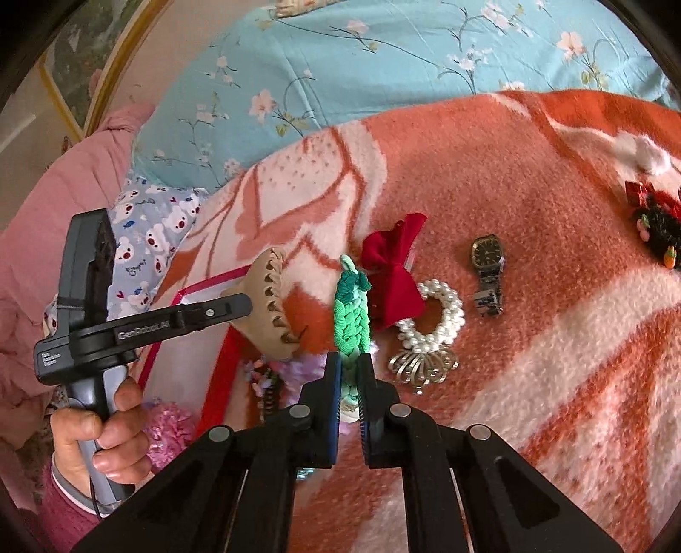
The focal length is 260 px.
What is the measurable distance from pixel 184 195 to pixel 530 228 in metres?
0.743

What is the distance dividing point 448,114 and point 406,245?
0.231m

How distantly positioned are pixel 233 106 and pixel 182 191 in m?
0.313

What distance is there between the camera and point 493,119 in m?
0.261

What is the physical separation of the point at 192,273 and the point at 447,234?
472 millimetres

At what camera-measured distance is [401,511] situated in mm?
106

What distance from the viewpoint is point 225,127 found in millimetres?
425

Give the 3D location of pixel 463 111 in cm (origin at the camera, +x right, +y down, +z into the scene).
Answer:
(16.5, -25.4, 27.7)

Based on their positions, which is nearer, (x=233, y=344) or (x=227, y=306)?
(x=227, y=306)

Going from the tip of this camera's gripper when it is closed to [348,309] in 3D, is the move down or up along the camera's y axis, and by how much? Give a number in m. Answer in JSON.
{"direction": "up", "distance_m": 0.027}

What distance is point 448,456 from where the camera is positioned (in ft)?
0.199

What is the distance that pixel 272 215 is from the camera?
0.410 meters

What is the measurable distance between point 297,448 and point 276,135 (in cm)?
51.9

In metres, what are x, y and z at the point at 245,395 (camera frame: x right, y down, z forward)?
(-0.102, 0.105, 0.237)

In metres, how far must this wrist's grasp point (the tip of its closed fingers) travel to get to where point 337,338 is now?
0.015

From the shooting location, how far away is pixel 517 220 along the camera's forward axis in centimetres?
18.8

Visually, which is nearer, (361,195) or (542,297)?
(542,297)

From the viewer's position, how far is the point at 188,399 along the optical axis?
0.259m

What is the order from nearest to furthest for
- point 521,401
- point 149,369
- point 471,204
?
point 521,401
point 471,204
point 149,369

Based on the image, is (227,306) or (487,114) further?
(487,114)

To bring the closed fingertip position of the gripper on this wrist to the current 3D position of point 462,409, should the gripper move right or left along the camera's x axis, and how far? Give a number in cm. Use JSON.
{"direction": "right", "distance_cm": 6.8}

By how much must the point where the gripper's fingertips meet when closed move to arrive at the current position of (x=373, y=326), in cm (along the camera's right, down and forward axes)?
(2.1, -0.9, 7.8)

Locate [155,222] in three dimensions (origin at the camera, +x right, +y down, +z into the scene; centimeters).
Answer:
(-46.8, -17.2, 50.6)

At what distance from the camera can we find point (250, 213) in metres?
0.448

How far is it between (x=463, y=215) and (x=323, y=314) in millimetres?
174

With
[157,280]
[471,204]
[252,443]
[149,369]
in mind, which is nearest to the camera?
[252,443]

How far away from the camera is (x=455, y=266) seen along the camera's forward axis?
21.0 centimetres
